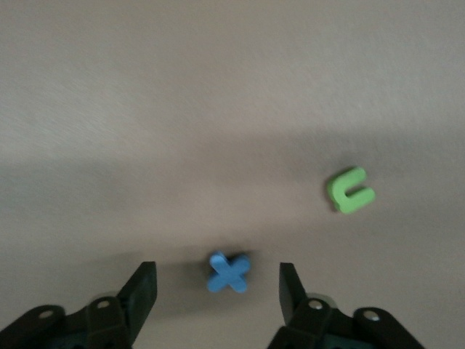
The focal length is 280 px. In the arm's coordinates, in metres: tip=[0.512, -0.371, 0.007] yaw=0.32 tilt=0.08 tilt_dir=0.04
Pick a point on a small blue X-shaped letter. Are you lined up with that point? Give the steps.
Small blue X-shaped letter: pixel (228, 273)
Spot straight below the gripper: (216, 277)
Error right in the picture ≈ 0.007 m
Error up in the picture ≈ 0.002 m
Picture right, in the arm's axes = (cos(yaw), sin(yaw)) = (cos(0.32), sin(0.32)) = (0.949, 0.315)
Picture up, in the arm's axes = (-sin(yaw), cos(yaw)) = (-0.315, 0.949)
Move = error right · picture right + error up · picture up = 0.007 · (0.949, 0.315) + 0.002 · (-0.315, 0.949) = (0.006, 0.004) m
Goal = tip + move = (0.512, -0.371) + (0.006, 0.004) = (0.518, -0.367) m
Length of the move = √(0.006² + 0.004²) = 0.007 m
Lined up (within 0.02 m)? 0.007 < 0.02, so yes
